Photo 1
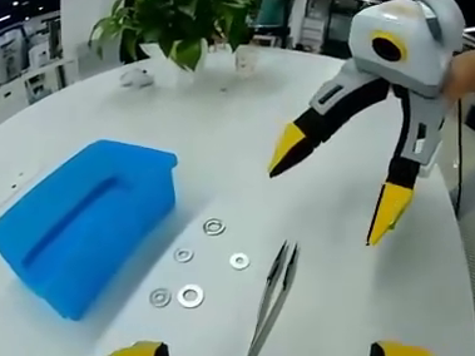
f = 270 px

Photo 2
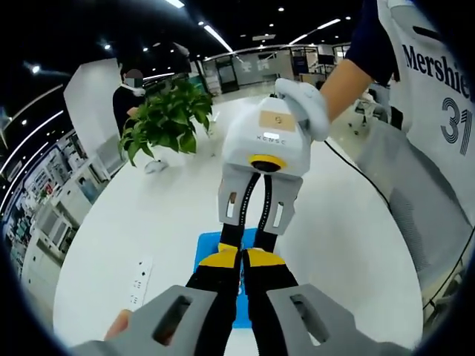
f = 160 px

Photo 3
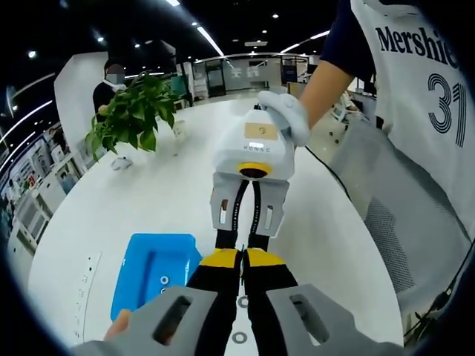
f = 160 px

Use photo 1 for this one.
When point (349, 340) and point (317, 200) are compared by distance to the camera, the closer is point (349, 340).
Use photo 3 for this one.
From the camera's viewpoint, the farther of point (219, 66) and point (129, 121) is point (219, 66).
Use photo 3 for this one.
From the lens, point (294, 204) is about 0.310 m away.
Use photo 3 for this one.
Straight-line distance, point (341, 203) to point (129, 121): 0.620 m.
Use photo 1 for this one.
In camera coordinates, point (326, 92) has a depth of 0.212 m.
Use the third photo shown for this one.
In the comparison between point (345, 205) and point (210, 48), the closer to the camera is point (345, 205).
